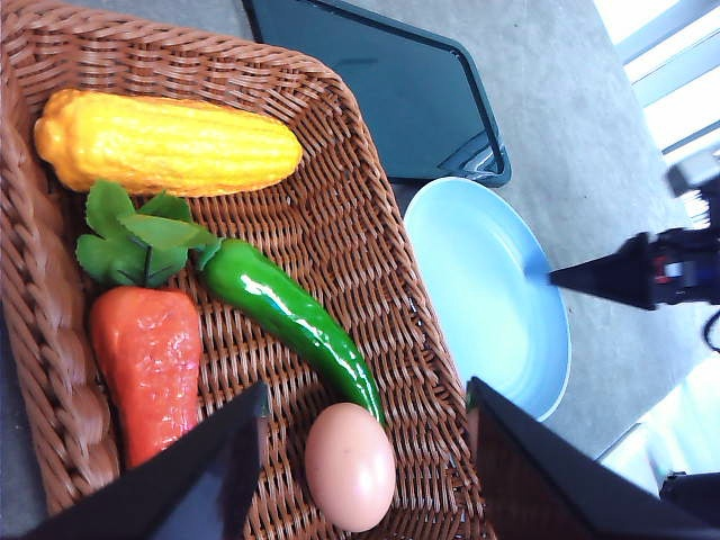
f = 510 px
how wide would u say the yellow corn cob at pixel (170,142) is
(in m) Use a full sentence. The yellow corn cob at pixel (170,142) measures 0.042 m across.
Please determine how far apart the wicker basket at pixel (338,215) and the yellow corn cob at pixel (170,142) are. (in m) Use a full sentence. The yellow corn cob at pixel (170,142) lies at a distance from the wicker basket at pixel (338,215) of about 0.111 m.
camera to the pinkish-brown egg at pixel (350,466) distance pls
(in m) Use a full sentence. The camera is separated from the pinkish-brown egg at pixel (350,466) by 0.238 m.
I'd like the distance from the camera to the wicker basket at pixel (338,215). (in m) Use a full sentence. Relative to the camera, the wicker basket at pixel (338,215) sits at a depth of 0.312 m.
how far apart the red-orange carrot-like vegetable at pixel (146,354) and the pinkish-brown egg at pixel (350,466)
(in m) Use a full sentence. Between the red-orange carrot-like vegetable at pixel (146,354) and the pinkish-brown egg at pixel (350,466), the distance is 0.104 m.
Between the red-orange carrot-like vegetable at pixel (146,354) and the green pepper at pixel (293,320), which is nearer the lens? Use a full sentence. Of the green pepper at pixel (293,320) and the red-orange carrot-like vegetable at pixel (146,354), the lower depth value goes to the red-orange carrot-like vegetable.
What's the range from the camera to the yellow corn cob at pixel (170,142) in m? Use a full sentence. The yellow corn cob at pixel (170,142) appears at a camera distance of 0.229 m.
